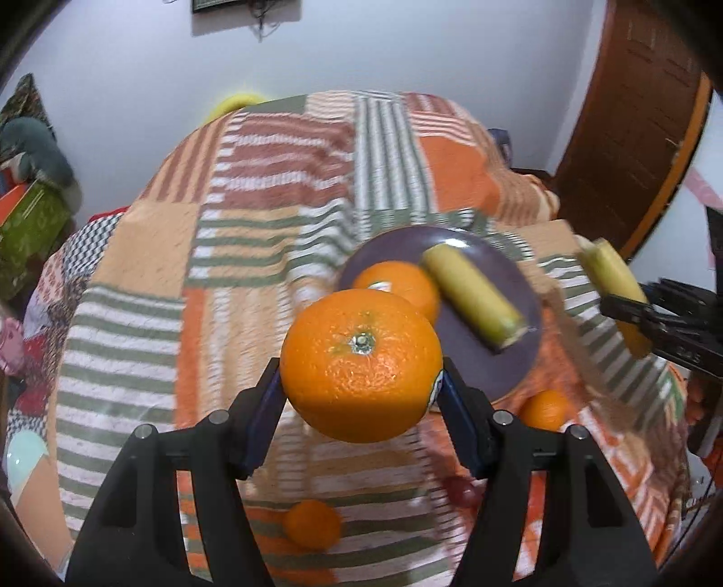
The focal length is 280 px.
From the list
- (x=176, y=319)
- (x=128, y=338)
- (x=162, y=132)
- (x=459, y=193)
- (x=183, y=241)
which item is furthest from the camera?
(x=162, y=132)

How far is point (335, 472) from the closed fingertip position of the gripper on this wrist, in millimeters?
96

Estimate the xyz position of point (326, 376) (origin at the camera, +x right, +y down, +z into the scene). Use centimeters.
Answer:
(-1.1, 2.7, 8.5)

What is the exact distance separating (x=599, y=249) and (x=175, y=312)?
0.373 m

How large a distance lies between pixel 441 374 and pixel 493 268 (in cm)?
20.4

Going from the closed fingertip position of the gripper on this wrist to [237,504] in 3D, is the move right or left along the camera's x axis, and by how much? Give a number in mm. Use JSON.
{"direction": "left", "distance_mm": 27}

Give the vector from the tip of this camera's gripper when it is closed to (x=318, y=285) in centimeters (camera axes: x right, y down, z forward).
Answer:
(-3.5, -4.0, 9.6)

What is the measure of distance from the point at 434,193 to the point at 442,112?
0.896ft

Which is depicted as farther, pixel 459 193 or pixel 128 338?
pixel 459 193

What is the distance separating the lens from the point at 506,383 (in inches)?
7.46

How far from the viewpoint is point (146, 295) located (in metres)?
0.206

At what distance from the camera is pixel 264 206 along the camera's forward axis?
0.969 feet

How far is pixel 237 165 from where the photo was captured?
11.78 inches

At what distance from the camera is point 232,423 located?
0.068 metres

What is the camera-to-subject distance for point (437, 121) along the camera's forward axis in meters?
0.446

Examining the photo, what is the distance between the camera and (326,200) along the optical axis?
0.303 m

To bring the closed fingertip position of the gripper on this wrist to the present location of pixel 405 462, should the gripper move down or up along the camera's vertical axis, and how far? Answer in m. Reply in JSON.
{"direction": "down", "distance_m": 0.074}

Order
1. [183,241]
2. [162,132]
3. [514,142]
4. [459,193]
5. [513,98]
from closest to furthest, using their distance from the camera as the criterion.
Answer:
[183,241], [459,193], [162,132], [513,98], [514,142]

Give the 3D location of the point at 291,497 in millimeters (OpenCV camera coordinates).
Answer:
(-48, 140, 146)

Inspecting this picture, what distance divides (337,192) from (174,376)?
0.254 m

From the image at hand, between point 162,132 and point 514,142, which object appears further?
point 514,142

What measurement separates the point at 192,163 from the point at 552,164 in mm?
2351

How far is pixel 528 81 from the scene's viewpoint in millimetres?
1066

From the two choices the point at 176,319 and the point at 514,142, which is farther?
the point at 514,142

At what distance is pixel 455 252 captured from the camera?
0.801 ft

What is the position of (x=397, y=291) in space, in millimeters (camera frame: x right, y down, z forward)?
(24, 0, 189)

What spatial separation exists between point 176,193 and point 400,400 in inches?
13.24
